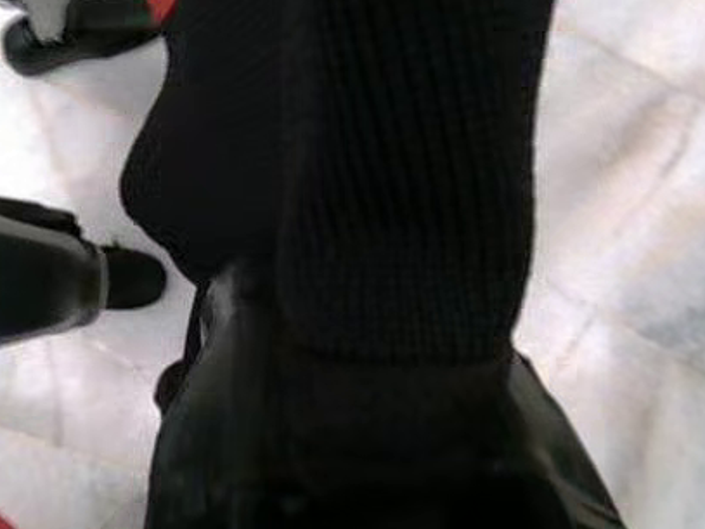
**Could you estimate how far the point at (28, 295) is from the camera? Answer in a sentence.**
The point at (28, 295) appears at a camera distance of 34.3 cm.

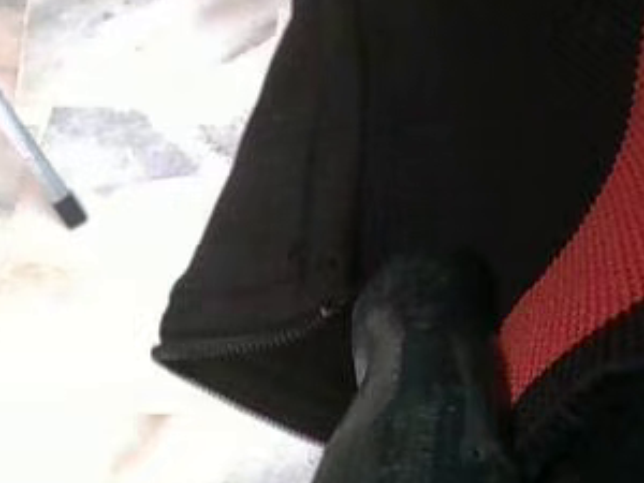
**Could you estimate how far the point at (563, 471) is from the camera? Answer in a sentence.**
The point at (563, 471) appears at a camera distance of 6.2 cm.

